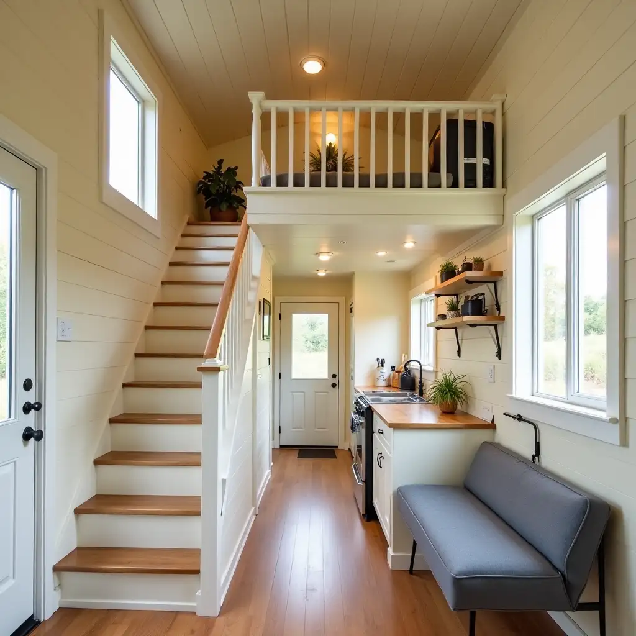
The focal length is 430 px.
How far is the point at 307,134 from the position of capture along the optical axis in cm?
279

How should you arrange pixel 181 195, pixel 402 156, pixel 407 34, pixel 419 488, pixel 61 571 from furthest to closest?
pixel 402 156 > pixel 181 195 > pixel 407 34 > pixel 419 488 > pixel 61 571

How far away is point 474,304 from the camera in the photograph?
2.74 metres

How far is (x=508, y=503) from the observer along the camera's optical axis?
211 centimetres

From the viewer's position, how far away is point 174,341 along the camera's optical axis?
3.44m

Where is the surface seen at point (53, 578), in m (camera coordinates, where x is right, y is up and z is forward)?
(-1.35, -1.33, 2.18)

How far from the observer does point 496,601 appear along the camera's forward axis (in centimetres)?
169

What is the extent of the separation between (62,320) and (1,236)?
1.73ft

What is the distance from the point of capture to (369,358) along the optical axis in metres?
5.14

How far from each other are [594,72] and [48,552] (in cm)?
339

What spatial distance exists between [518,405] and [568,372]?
399mm

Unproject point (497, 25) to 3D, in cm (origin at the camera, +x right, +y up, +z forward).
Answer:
(119, 194, 283)

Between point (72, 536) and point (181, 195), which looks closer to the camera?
point (72, 536)

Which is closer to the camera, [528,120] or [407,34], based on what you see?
[528,120]

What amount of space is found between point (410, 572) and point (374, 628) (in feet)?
1.91

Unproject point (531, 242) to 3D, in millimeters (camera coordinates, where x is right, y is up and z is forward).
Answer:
(1270, 448, 2535)

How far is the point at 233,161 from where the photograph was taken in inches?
209

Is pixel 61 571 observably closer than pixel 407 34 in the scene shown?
Yes

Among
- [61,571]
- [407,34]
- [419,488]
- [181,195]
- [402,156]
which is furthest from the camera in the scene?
[402,156]

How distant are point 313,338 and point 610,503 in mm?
4293

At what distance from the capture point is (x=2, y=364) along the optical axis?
1935 millimetres

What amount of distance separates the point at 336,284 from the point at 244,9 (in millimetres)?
3332

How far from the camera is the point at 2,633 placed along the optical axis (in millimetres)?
1880
